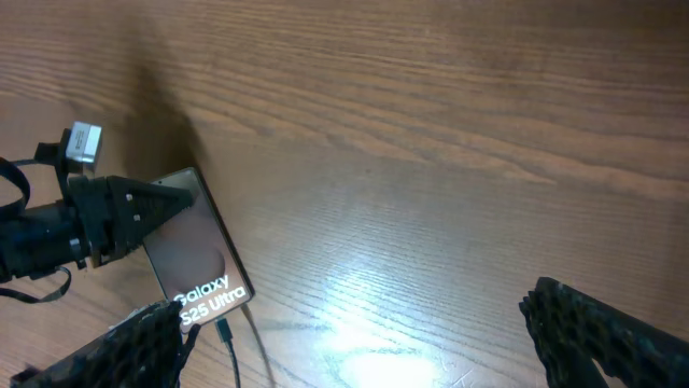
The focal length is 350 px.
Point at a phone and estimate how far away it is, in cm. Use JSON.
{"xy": [199, 271], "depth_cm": 38.1}
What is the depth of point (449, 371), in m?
0.325
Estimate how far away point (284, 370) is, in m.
0.377
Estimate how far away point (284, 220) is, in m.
0.368
